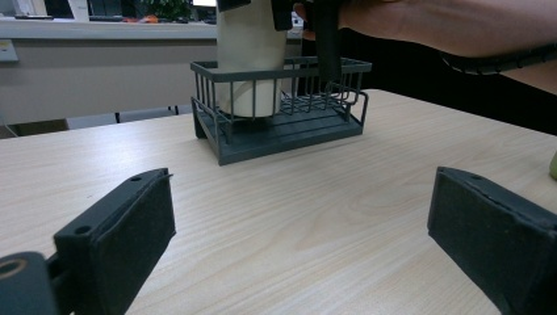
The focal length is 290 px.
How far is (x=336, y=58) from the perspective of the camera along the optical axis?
0.284m

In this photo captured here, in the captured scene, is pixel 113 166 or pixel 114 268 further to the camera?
pixel 113 166

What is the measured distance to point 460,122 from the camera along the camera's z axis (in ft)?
1.698

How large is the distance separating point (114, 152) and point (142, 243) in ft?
1.046

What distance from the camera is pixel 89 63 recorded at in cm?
127.6

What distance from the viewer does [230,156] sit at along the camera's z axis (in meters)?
0.331

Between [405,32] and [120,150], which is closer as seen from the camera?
[405,32]

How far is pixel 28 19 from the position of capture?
1.285 metres

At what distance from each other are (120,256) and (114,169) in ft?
0.929

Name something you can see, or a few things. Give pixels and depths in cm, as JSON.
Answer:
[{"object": "basket", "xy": [283, 131], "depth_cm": 38.1}, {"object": "cup", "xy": [250, 59], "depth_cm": 30.7}]

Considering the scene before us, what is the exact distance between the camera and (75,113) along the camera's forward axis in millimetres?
1334

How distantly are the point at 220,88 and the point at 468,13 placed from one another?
9.36 inches

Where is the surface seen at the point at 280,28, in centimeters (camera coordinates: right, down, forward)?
(0.2, -12.8, 28.2)

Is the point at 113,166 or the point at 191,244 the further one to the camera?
the point at 113,166

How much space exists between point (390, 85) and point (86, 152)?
4.137 feet

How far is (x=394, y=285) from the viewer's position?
0.620 ft

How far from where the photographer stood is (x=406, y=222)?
24.9 centimetres

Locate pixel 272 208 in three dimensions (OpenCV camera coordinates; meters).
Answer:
(-0.005, 0.046, 0.261)
